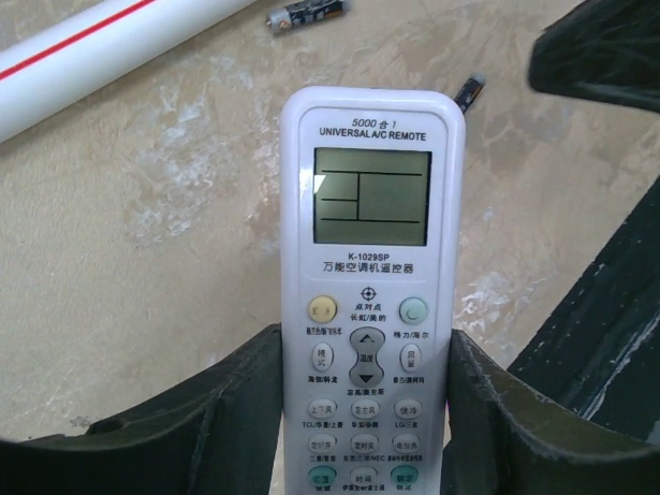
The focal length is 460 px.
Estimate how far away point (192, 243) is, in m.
0.210
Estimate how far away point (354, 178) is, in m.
0.120
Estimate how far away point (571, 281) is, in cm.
27.9
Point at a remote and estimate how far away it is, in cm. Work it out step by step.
Location: (370, 140)
Endpoints: (282, 301), (452, 301)
Apparent size = 452 - 282 = 170 px
Physical size ≈ 4.7 cm
Depth = focal length * physical size / apparent size = 460 * 4.7 / 170 = 12.7 cm
